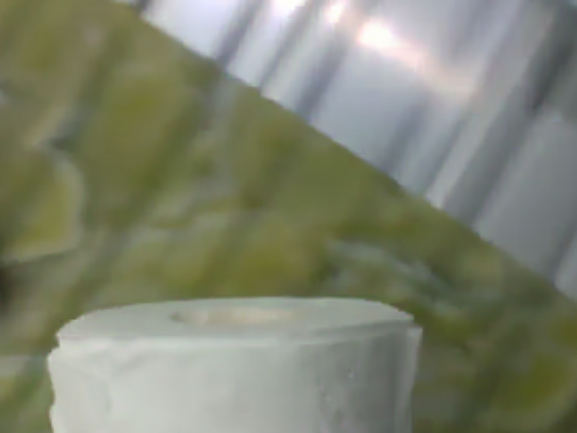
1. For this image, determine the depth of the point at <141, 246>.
37.1 cm
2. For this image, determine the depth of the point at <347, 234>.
38.0 cm
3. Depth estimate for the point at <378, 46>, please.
38.4 cm
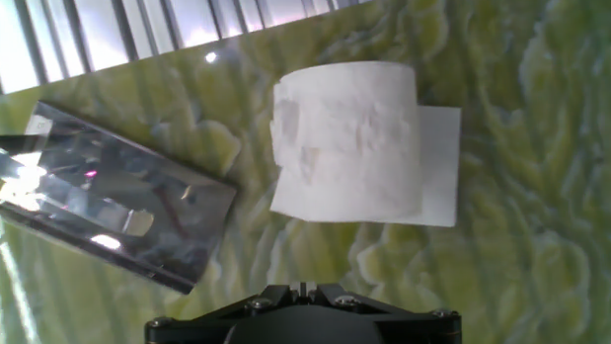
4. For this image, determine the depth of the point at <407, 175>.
30.8 cm
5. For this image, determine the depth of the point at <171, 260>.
38.8 cm
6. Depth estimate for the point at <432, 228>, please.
39.5 cm
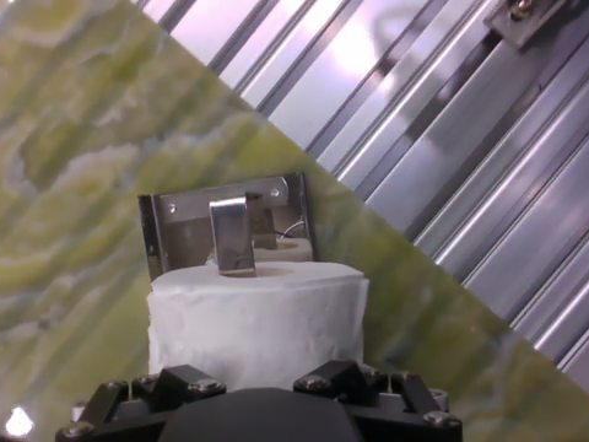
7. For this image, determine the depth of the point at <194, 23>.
33.6 cm
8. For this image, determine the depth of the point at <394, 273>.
34.3 cm
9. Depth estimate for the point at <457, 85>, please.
34.2 cm
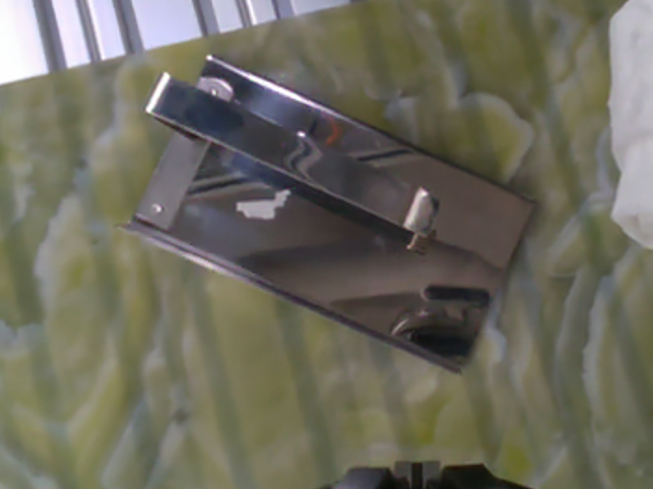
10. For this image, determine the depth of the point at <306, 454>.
41.1 cm
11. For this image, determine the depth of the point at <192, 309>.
42.8 cm
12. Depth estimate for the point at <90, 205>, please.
44.2 cm
